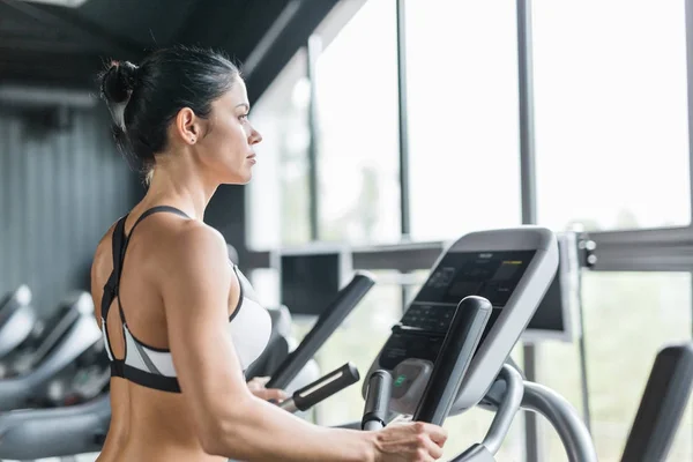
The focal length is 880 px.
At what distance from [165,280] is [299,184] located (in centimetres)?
326

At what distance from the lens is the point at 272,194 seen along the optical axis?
508cm

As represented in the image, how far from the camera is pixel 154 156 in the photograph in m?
1.67

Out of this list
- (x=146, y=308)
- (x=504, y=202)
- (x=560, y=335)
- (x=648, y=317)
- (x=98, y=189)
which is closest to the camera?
(x=146, y=308)

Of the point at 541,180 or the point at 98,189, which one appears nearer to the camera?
the point at 541,180

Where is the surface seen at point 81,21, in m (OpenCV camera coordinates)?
(-1.68, -1.33, 5.61)

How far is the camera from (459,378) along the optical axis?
4.27 feet

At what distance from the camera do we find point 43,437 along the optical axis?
115 inches

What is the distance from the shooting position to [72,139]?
596 cm

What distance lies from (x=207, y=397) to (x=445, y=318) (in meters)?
0.60

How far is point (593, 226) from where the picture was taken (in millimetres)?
2762

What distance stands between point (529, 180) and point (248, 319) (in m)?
1.52

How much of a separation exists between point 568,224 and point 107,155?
401 centimetres

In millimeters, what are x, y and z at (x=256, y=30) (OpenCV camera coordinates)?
(-474, -1062, 4688)

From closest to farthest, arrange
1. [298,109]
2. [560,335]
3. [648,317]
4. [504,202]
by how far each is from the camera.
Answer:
[560,335] → [648,317] → [504,202] → [298,109]

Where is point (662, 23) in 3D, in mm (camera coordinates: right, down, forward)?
(890, -584, 2492)

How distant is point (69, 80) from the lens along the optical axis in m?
5.92

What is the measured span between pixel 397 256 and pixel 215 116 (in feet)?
6.15

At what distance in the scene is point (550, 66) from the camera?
114 inches

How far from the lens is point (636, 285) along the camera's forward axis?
8.32ft

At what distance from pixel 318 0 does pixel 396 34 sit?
0.72m

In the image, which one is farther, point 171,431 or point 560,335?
point 560,335

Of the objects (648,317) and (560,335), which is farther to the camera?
(648,317)
